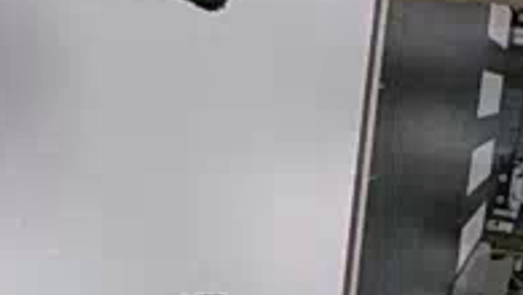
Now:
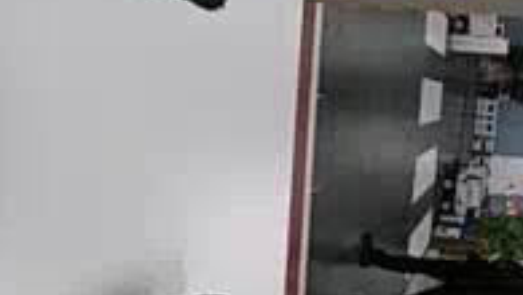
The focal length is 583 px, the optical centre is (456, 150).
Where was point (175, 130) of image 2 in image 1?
[242, 138]
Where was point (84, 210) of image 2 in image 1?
[147, 224]
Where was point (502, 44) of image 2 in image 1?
out of view
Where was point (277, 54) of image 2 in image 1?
[347, 57]
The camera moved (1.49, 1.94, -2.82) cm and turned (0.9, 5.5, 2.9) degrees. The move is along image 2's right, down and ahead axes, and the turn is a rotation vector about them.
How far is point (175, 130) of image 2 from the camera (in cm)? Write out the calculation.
Same point in image 1: (242, 138)
Lens distortion: small
Without the rotation = (242, 138) rotated by (-0.9, -5.5, -2.9) degrees = (176, 160)
Shift in y = 160 − 130 = 30 px
Pixels from centre = 160 − 150 = 10 px
Depth = (focal length × move down − pixels from centre × move ahead) / shift = (583 × 1.94 − 10 × (-2.82)) / 30 = (1131.02 − (-28.2)) / 30 = 1159.22 / 30 = 38.6 cm
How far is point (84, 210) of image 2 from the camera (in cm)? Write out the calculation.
Same point in image 1: (147, 224)
Lens distortion: small
Without the rotation = (147, 224) rotated by (-0.9, -5.5, -2.9) degrees = (75, 256)
Shift in y = 256 − 210 = 46 px
Pixels from centre = 256 − 150 = 106 px
Depth = (focal length × move down − pixels from centre × move ahead) / shift = (583 × 1.94 − 106 × (-2.82)) / 46 = (1131.02 − (-298.92)) / 46 = 1429.94 / 46 = 31.1 cm
